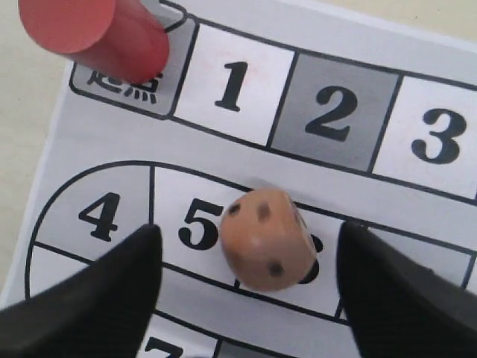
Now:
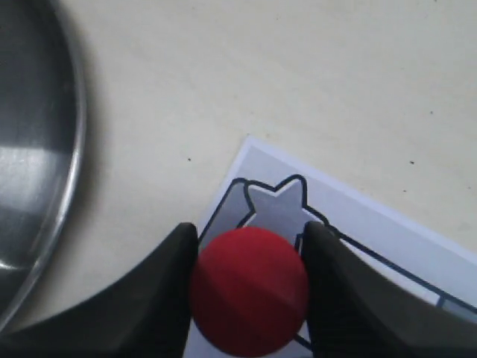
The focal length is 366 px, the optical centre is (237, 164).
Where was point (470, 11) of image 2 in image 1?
out of view
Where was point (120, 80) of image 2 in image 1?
out of view
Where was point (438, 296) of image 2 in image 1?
[292, 54]
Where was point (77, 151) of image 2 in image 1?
out of view
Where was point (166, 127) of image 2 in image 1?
out of view
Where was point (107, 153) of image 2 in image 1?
out of view
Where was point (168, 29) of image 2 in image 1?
out of view
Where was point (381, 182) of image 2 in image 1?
out of view
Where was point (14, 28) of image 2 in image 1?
out of view
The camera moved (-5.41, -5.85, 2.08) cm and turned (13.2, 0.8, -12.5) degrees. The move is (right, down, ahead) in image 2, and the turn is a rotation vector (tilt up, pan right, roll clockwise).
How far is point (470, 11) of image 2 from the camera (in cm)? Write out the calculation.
Same point in image 1: out of view, so can't triangulate
Estimated depth ≈ 17.7 cm
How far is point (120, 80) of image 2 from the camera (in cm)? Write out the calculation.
Same point in image 1: out of view, so can't triangulate
Estimated depth ≈ 18.5 cm
